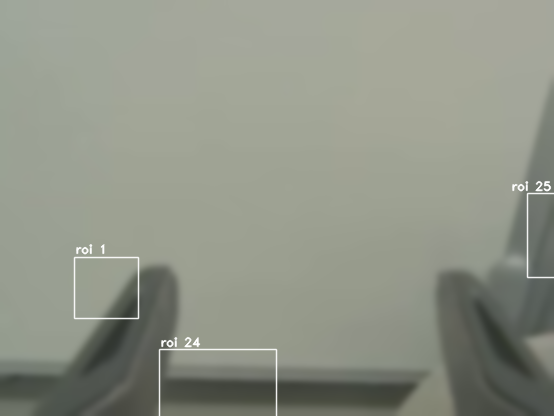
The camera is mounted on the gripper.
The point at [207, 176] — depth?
23.7 inches
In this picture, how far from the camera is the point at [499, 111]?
22.8 inches
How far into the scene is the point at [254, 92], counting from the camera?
22.3 inches
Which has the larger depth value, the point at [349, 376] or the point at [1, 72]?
the point at [349, 376]
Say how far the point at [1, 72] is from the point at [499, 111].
16.9 inches
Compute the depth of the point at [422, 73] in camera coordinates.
22.1 inches
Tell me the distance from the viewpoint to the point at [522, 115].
22.9 inches
